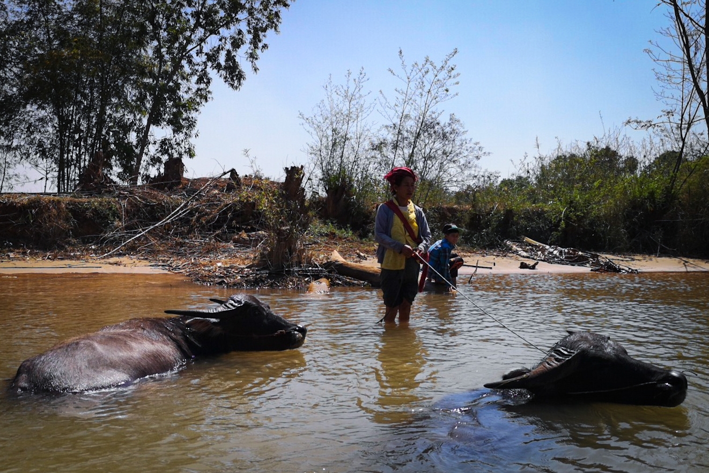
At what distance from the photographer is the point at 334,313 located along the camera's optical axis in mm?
6973

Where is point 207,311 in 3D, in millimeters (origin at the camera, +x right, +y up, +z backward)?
(-1306, -669, -4855)

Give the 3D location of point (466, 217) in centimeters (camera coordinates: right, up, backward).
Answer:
(317, 53, -1545)

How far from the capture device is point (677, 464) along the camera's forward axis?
2.74 meters

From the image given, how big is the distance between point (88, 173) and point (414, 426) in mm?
12923

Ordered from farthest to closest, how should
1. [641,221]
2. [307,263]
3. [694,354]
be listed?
[641,221], [307,263], [694,354]

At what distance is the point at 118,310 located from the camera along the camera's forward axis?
6609 millimetres

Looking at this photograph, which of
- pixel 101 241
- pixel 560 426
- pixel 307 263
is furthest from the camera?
pixel 101 241

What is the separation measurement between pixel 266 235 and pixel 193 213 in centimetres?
362

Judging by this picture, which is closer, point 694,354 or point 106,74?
point 694,354

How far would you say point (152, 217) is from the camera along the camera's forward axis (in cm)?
1300

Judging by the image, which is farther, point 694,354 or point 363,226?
point 363,226

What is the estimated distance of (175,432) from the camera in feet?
10.1

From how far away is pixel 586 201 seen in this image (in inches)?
598

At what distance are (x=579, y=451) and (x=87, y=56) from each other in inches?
608

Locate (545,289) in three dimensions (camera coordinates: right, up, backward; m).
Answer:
(3.26, -0.90, -9.32)

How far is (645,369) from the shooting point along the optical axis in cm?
349

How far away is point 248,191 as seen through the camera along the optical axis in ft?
43.5

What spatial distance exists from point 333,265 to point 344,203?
5352 millimetres

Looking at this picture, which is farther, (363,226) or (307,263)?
(363,226)

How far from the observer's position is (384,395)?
3842mm

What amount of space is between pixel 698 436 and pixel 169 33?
673 inches

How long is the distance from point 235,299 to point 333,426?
2.15 metres
